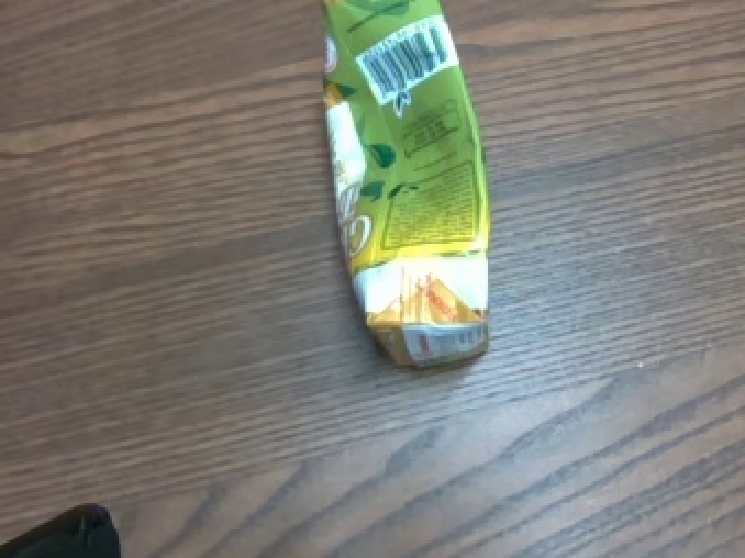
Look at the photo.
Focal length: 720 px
Query: If a lidar swept both from the same distance, which of the green packet at 403,128 or the barcode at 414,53 would it hit with fewer beams?
Result: the barcode
Query: Would the claim that the barcode is smaller than the green packet at 403,128 be incorrect for the real objects?
Result: no
